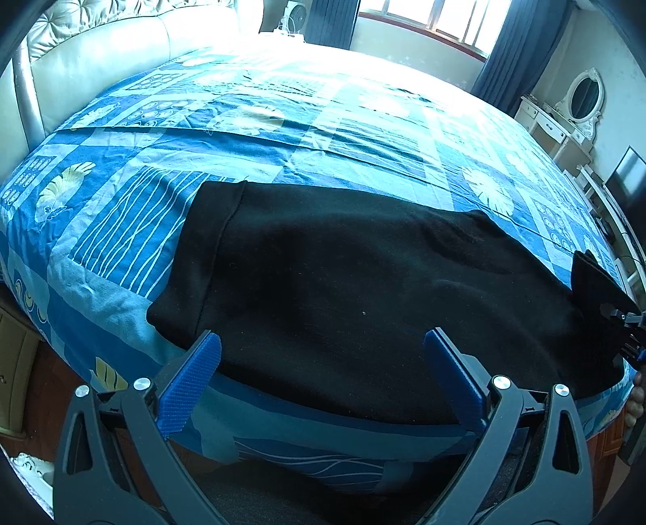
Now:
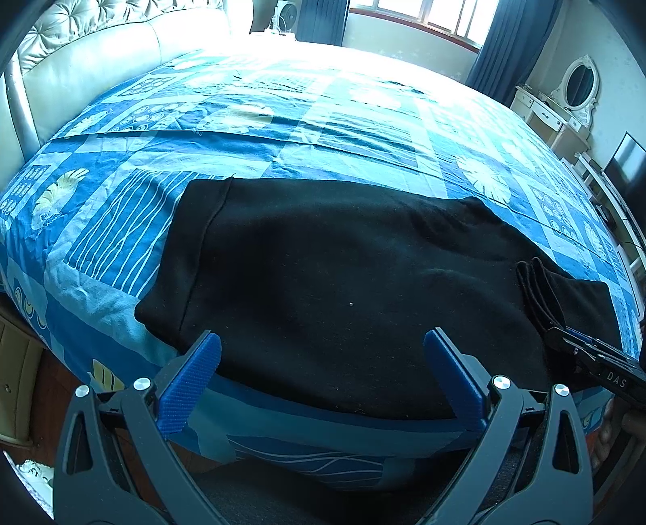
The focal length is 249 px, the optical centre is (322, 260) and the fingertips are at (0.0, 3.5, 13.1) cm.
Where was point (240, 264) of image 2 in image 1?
[255, 270]
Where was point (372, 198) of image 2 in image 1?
[384, 209]
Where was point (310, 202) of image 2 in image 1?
[325, 211]
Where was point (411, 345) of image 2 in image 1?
[422, 355]
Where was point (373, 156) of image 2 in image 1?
[383, 165]
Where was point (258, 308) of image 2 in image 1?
[273, 315]
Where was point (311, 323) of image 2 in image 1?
[327, 332]
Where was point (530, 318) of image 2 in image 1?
[533, 331]
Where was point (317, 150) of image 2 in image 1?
[328, 156]
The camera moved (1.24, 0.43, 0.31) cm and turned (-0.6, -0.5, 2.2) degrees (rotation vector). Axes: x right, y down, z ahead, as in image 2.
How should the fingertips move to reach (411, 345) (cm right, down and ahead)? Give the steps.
Same point in image 1: (422, 355)
Lens distortion: too large to triangulate
Depth by eye: about 14.9 cm
Right of the camera: about 5.8 cm
Down from the camera: about 5.5 cm
Offset = (right, down, depth) - fingertips = (5.8, 5.5, 14.9) - (0.0, 3.5, 13.1) = (5.8, 2.0, 1.8) cm
Between the fingers? no
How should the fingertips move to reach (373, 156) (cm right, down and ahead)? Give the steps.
Same point in image 1: (383, 165)
Lens distortion: small
Corrected for the turn = (383, 165) rotated by (0.6, 0.5, -2.2) degrees = (382, 159)
Disparity in x = 382 - 373 = 9 px, too small to triangulate
Depth by eye: about 31.1 cm
Right of the camera: about 6.9 cm
Down from the camera: about -14.1 cm
Offset = (right, down, depth) - fingertips = (6.9, -14.1, 31.1) - (0.0, 3.5, 13.1) = (6.9, -17.6, 18.0) cm
Between the fingers? no
